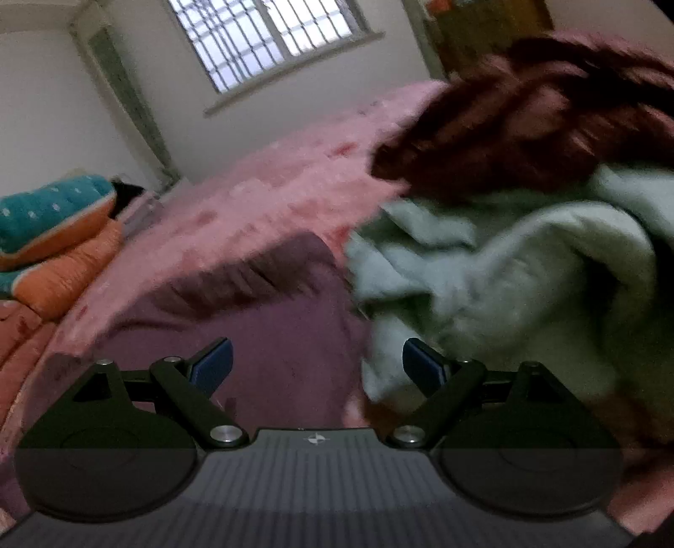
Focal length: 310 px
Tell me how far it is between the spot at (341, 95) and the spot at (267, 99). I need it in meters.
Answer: roughly 0.603 m
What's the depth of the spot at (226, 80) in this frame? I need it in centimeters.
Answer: roughly 211.0 cm
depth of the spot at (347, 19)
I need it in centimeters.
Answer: roughly 185.6 cm
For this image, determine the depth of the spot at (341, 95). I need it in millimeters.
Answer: roughly 2195 mm
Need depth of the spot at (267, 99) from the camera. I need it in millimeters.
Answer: roughly 2159 mm
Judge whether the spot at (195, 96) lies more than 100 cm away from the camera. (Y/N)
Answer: Y
